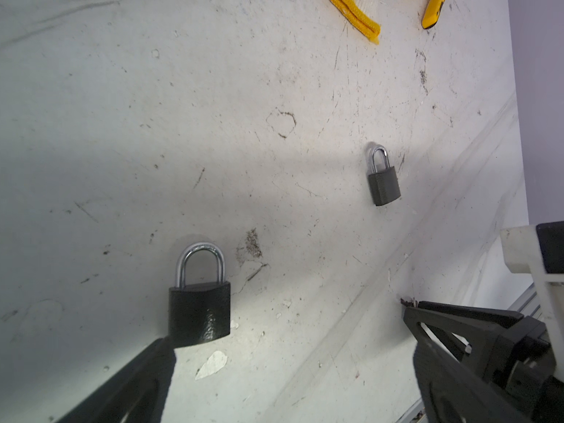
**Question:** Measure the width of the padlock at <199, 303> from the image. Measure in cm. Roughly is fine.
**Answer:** 3 cm

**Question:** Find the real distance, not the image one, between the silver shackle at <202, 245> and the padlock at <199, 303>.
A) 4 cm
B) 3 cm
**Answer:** B

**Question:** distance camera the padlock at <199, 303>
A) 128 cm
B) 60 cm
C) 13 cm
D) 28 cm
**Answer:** C

